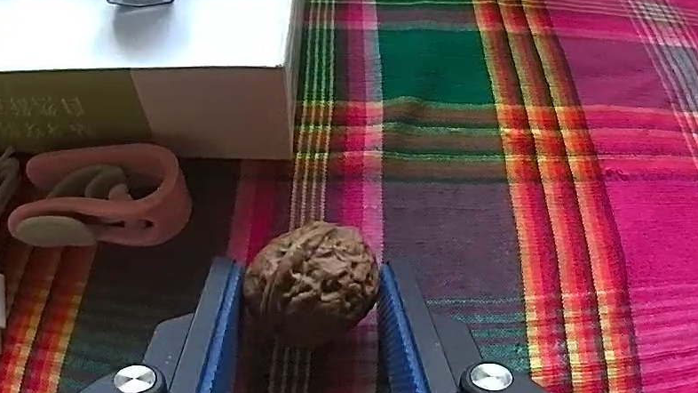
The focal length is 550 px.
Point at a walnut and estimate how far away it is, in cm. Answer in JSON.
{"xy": [311, 284], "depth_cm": 10.7}
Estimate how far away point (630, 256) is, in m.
0.128
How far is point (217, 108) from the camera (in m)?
0.138
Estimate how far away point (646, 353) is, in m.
0.110
